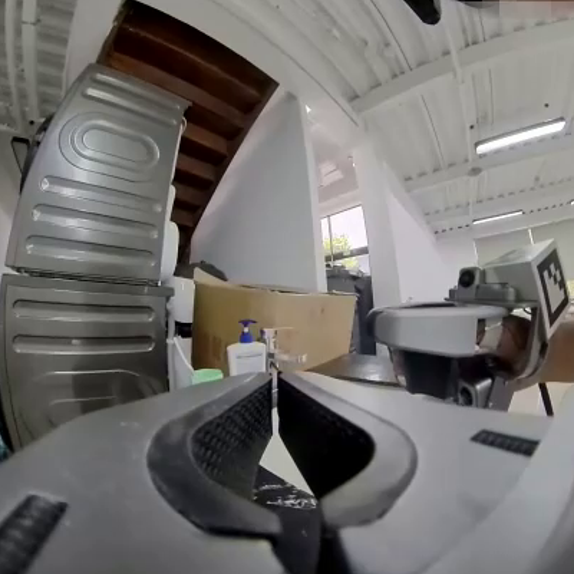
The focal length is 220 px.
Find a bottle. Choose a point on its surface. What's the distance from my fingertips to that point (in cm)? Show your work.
Where the fingertips would meet: at (288, 359), depth: about 11.0 cm
Bottle: at (246, 353), depth: about 47.0 cm
Forward = object depth - fingertip depth = 47.0 - 11.0 = 36.0 cm
Right of the fingertips: about -7.0 cm
Down from the fingertips: about 16.1 cm
Straight-line distance = sqrt(forward^2 + right^2 + down^2) = sqrt(36.0^2 + (-7.0)^2 + 16.1^2) = 40.1 cm
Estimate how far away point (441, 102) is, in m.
1.647
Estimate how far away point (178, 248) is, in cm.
249.6
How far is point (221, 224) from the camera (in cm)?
210.6
